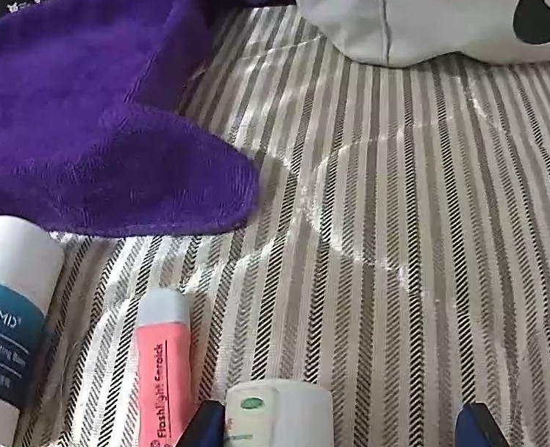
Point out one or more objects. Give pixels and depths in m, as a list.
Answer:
- white roll (280,445): 0.098 m
- pink highlighter (160,375): 0.123 m

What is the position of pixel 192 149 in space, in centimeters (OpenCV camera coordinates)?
(-3.0, -2.7, 16.3)

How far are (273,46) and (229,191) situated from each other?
0.427ft

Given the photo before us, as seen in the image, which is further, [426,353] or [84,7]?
[84,7]

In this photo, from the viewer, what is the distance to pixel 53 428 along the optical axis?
0.13m

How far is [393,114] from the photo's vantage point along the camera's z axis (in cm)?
20.3

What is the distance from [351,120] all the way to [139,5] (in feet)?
0.63

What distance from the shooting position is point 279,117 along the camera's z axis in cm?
20.9

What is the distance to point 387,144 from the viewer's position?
19.0 cm

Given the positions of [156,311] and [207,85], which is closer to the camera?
[156,311]

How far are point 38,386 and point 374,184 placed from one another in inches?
5.81

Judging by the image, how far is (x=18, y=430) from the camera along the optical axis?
12.8 centimetres

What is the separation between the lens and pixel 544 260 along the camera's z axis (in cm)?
14.4

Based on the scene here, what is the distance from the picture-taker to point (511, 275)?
14.1 centimetres

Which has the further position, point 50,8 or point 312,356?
point 50,8

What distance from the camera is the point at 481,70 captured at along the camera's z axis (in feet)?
0.74

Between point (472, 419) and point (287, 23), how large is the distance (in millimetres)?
256

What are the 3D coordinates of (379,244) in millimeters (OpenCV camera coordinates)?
(37, 7, 157)
